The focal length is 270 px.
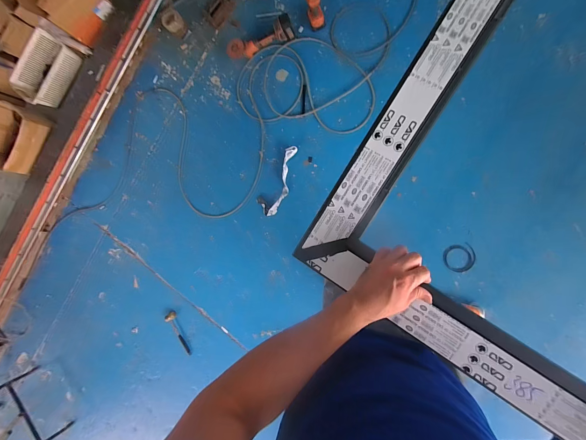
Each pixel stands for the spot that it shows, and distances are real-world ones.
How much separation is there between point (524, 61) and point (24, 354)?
338.9cm

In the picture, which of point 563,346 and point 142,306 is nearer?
point 563,346

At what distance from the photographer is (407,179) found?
1295mm

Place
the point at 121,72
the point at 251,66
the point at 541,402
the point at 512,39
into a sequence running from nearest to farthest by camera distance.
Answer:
1. the point at 541,402
2. the point at 512,39
3. the point at 251,66
4. the point at 121,72

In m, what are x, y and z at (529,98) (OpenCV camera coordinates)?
(1.131, -0.581, 1.256)

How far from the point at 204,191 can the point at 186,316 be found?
0.746 meters

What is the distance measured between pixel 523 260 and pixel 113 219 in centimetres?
230.9

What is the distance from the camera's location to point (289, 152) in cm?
142.0

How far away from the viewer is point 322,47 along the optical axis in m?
1.410

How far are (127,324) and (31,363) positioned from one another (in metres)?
0.830

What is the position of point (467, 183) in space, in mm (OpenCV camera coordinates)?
(830, -174, 1258)

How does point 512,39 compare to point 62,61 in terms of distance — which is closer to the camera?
point 512,39

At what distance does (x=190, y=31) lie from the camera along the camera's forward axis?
160.4 centimetres

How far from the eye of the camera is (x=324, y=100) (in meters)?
1.420

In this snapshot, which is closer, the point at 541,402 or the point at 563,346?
the point at 541,402

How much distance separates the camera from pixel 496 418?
19.98 inches

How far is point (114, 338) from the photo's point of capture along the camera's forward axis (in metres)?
1.726

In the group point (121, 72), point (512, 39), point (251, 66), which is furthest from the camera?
point (121, 72)

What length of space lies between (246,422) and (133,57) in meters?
2.024

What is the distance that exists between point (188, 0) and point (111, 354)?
87.71 inches

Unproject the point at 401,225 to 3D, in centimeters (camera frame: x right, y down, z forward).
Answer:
(54.6, 2.7, 133.8)

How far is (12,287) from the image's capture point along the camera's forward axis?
1.886 metres

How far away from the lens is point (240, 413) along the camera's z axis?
1.092 feet
